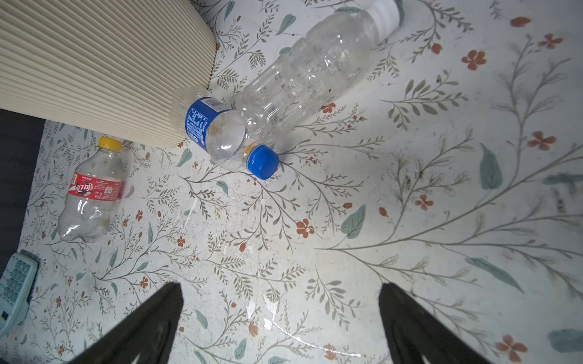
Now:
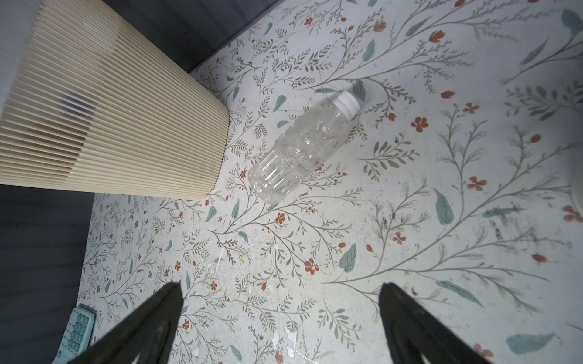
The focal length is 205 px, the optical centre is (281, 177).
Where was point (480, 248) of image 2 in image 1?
[532, 222]
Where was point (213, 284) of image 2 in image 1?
[181, 240]
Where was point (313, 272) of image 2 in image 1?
[307, 235]
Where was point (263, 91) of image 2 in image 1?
[265, 8]
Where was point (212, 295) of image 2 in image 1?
[178, 252]
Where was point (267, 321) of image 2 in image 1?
[242, 287]
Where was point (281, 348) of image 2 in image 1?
[257, 318]
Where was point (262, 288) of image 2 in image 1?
[241, 249]
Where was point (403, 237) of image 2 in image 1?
[429, 202]
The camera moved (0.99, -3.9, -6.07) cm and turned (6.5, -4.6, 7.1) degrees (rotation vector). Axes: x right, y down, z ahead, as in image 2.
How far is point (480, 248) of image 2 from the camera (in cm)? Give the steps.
Same point in image 1: (532, 222)
Lens distortion: small
With the camera's turn undone = (532, 222) rotated by (-6.5, 4.6, -7.1) degrees = (591, 216)
Disparity in x = 591 - 480 = 111 px
Pixels from centre = 591 - 281 = 310 px
Depth = (focal length * move right - pixels from centre * move ahead) / disparity = (205 * 0.99 - 310 * (-6.07)) / 111 = (202.95 - (-1881.7)) / 111 = 2084.65 / 111 = 18.8 cm
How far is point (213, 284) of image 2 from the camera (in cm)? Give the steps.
Same point in image 1: (181, 240)
Lens distortion: small, but non-square pixels can throw off triangulation
Estimated depth ≈ 34.1 cm
